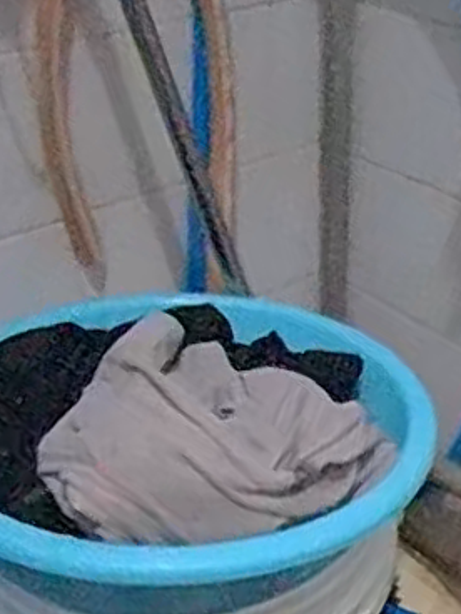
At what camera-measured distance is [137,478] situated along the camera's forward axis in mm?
523

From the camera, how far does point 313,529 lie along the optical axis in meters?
0.538

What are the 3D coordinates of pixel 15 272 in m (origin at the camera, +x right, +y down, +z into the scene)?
(-0.182, -0.030, 0.825)

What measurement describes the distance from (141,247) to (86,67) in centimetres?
18.2

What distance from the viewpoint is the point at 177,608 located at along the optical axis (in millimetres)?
562

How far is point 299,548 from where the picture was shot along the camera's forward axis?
53.7 cm

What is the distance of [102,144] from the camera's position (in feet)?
2.705

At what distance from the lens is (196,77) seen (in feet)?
2.684

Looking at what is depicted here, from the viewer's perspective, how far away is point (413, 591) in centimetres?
103.1

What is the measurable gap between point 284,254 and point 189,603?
480 mm

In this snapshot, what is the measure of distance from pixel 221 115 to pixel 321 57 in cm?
11.6

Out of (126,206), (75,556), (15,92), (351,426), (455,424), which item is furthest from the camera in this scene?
(455,424)

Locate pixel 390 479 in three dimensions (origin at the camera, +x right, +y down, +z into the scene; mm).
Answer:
(96, 104, 574)

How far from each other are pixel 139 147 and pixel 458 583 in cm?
55.9

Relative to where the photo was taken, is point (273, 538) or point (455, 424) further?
point (455, 424)

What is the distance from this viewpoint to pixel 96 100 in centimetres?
79.8

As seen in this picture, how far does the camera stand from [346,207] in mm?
955

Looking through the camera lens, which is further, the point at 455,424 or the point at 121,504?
the point at 455,424

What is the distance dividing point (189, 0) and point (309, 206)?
0.257 m

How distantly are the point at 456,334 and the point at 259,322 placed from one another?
9.34 inches

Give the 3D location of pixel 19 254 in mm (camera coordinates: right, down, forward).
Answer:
(-178, -45, 822)

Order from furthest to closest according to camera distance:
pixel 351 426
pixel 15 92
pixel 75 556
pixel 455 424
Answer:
1. pixel 455 424
2. pixel 15 92
3. pixel 351 426
4. pixel 75 556

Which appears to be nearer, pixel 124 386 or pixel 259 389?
pixel 124 386
